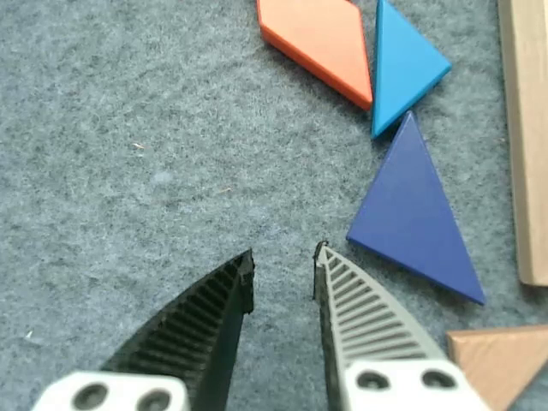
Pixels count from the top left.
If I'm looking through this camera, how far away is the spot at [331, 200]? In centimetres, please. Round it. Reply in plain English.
The camera is separated from the spot at [331, 200] by 14 cm.
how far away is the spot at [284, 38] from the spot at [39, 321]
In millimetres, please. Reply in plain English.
As the crow flies, the spot at [39, 321] to the spot at [284, 38] is 139 mm.
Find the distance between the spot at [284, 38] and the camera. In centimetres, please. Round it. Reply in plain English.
The z-distance from the camera to the spot at [284, 38] is 13 cm.
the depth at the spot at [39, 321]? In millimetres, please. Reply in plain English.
The distance between the lens and the spot at [39, 321] is 147 mm.
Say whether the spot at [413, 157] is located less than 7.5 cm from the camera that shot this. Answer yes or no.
No
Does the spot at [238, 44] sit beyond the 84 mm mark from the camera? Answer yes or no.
Yes
